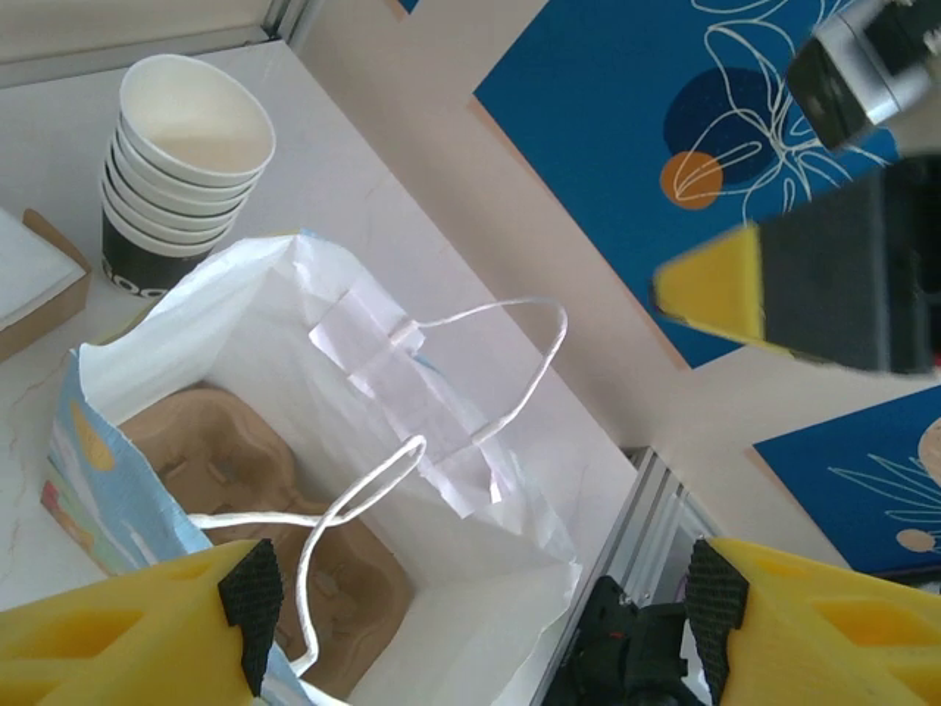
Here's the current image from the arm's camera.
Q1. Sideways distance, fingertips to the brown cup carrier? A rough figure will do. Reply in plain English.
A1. 185 mm to the left to line up with the brown cup carrier.

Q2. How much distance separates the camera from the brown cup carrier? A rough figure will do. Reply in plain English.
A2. I'd estimate 407 mm.

